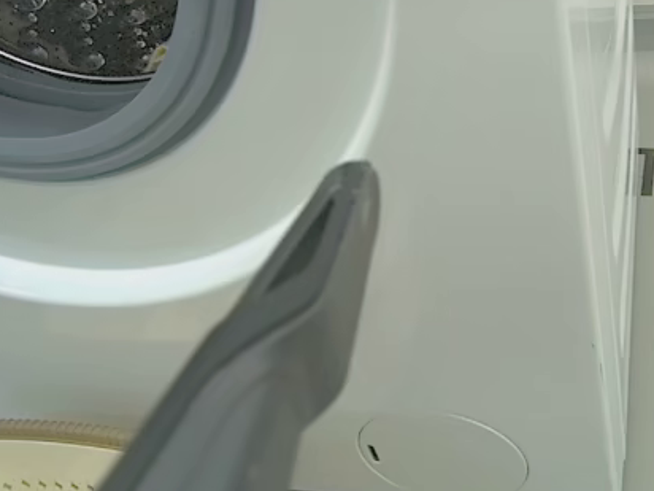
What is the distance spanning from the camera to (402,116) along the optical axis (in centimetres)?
34.6

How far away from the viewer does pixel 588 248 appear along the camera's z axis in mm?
369

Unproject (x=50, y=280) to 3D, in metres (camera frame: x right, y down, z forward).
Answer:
(-0.165, 0.019, 0.524)

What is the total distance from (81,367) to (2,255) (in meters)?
0.09

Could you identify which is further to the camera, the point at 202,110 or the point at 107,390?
the point at 107,390

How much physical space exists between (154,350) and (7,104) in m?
0.17

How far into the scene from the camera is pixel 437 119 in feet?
1.12

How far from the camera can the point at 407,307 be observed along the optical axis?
43.2 cm

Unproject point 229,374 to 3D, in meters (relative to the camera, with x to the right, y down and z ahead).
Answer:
(-0.009, 0.013, 0.084)

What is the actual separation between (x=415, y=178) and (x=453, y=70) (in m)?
0.06

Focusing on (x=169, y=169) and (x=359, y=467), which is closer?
(x=169, y=169)

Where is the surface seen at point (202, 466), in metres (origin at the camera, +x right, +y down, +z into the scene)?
(-0.011, 0.019, 0.075)

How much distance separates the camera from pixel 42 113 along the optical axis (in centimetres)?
48.4

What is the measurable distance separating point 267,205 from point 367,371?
120 mm

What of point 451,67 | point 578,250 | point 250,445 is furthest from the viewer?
point 578,250

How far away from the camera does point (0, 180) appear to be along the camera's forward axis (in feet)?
1.61

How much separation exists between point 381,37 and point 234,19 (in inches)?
2.84

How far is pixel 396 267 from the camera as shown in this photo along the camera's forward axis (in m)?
0.41

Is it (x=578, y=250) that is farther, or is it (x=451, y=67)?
(x=578, y=250)

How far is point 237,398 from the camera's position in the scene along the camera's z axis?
8.1cm

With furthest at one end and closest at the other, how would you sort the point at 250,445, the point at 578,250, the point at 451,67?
the point at 578,250
the point at 451,67
the point at 250,445

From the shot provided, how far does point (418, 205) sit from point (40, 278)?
263mm

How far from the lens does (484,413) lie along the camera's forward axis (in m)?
0.48
